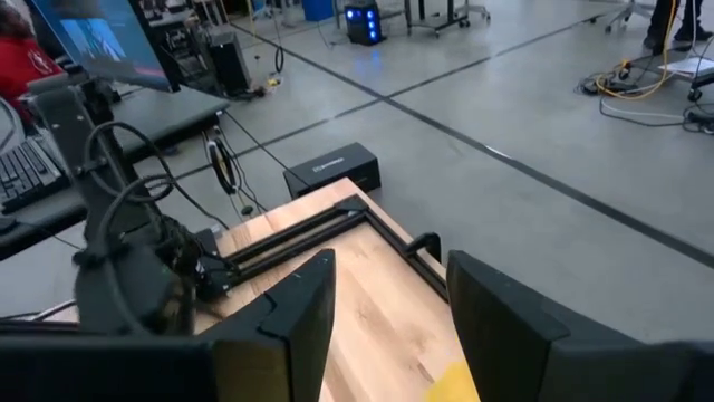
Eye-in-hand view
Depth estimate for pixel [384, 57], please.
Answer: roughly 4.35m
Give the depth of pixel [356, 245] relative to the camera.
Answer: roughly 0.73m
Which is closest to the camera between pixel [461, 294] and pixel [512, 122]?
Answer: pixel [461, 294]
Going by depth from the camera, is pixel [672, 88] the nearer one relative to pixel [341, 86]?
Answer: yep
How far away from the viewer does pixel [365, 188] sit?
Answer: roughly 2.28m
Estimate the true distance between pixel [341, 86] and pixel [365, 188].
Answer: roughly 1.94m
